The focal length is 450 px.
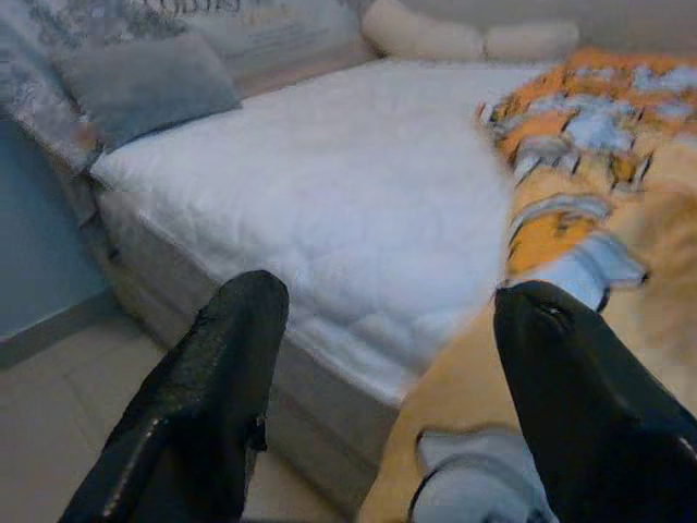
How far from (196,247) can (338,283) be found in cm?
32.6

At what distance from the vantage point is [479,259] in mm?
538

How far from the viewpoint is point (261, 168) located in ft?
2.86

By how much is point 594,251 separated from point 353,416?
1.211ft

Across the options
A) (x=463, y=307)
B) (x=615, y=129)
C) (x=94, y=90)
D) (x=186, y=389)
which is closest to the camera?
(x=186, y=389)

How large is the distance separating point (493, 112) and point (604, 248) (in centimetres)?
50.6

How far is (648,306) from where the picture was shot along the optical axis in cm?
39.5

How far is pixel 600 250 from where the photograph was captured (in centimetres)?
43.4

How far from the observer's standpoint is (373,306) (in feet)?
1.80

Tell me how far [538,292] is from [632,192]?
0.55 metres

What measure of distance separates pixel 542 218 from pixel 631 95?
0.66 metres

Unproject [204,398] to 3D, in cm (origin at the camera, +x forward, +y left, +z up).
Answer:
(6.0, 2.0, -1.8)

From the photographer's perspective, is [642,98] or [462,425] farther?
[642,98]

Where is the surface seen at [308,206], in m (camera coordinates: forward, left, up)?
(0.723, 0.069, 0.092)

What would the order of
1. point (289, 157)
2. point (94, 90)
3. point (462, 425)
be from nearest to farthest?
point (462, 425), point (289, 157), point (94, 90)

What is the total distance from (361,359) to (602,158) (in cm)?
42.6

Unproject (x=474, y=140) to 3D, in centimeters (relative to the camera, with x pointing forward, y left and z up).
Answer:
(86.1, -23.5, 23.7)

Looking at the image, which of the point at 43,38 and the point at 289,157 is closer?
the point at 289,157

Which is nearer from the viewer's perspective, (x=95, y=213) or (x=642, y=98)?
(x=642, y=98)

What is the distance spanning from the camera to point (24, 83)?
997 millimetres

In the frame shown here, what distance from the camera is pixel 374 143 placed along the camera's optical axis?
914mm

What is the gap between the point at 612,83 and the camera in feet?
3.46

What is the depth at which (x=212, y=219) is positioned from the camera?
76.9 centimetres
